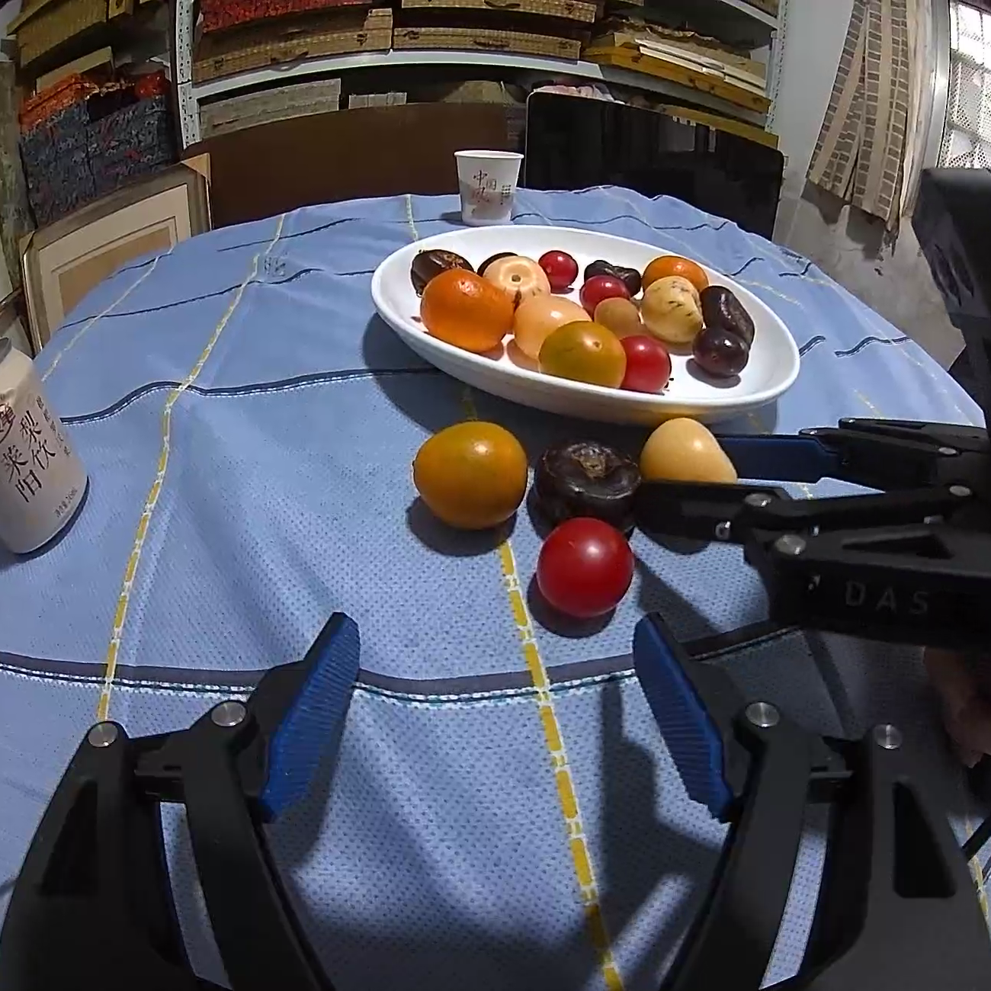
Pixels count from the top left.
Input: Could a parallel gripper set to 0.01m close around the red tomato? Return a boolean.
Output: false
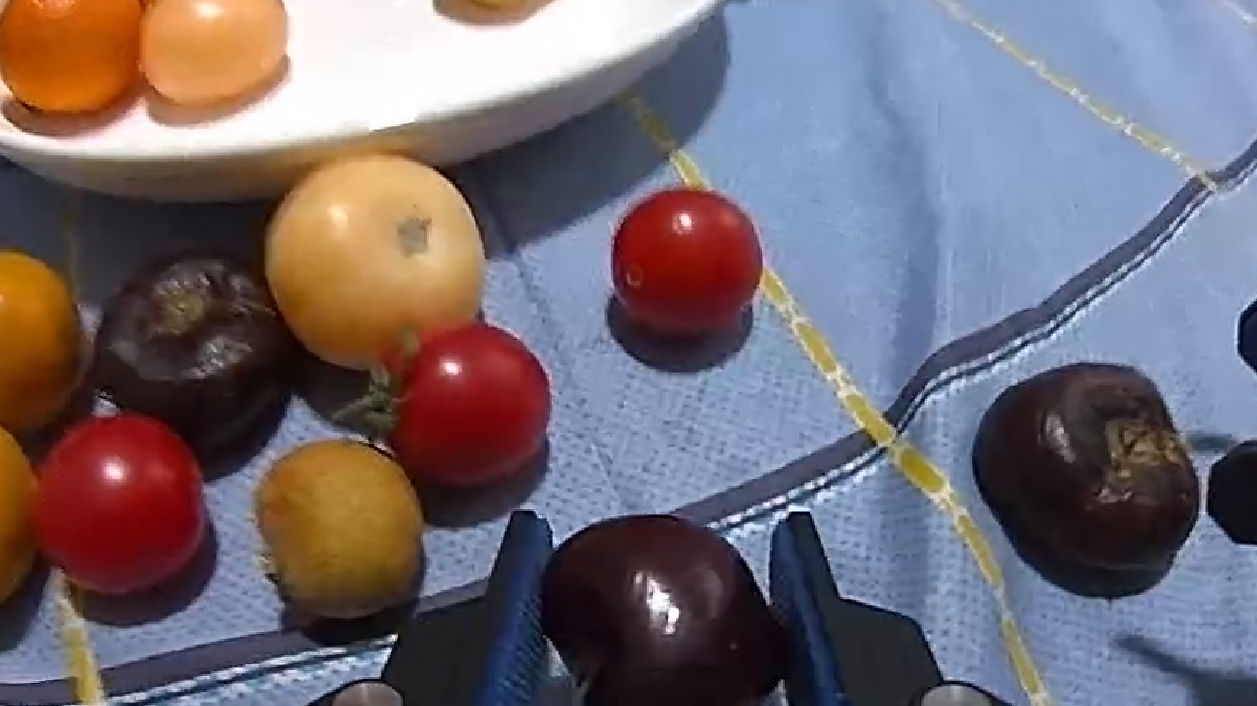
Input: Could a parallel gripper set to 0.016m close around the lone red tomato? Return a boolean.
Output: false
